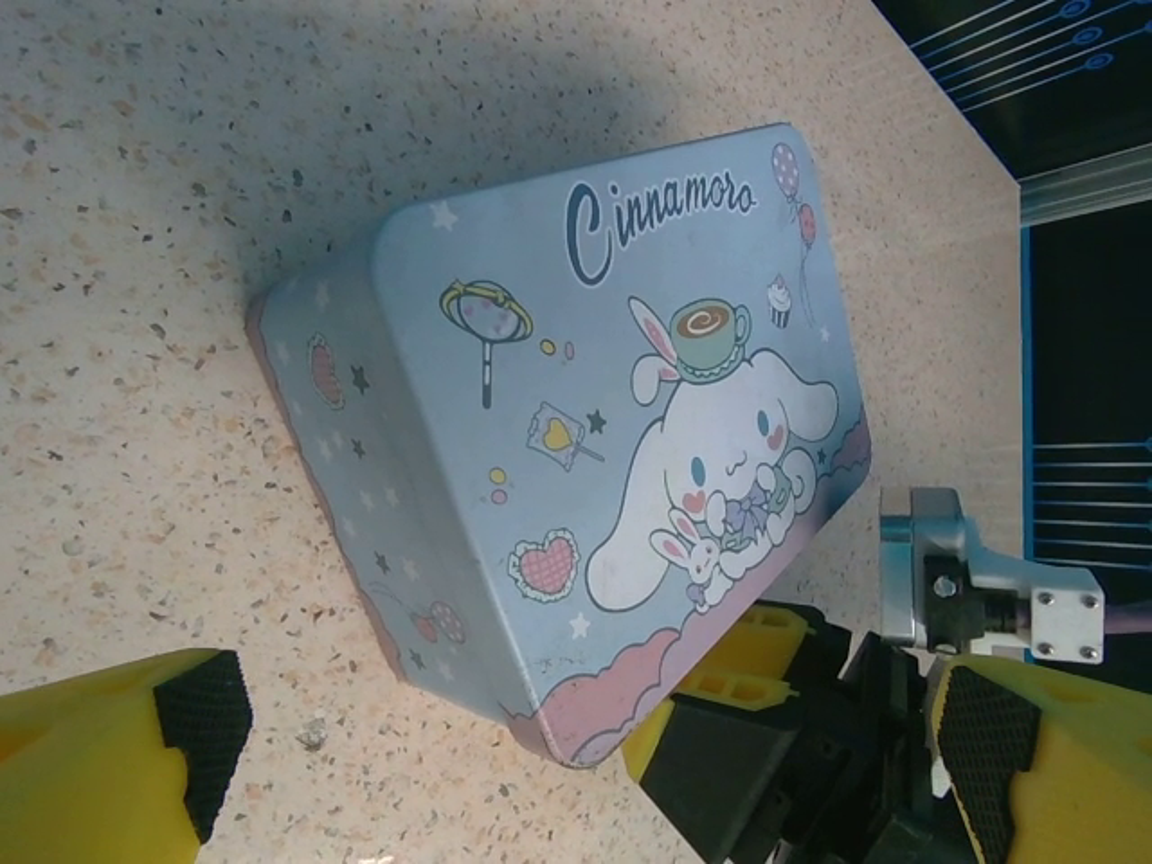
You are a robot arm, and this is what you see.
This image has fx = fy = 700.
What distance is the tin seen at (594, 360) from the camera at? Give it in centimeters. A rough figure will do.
16
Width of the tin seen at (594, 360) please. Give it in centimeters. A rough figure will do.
13
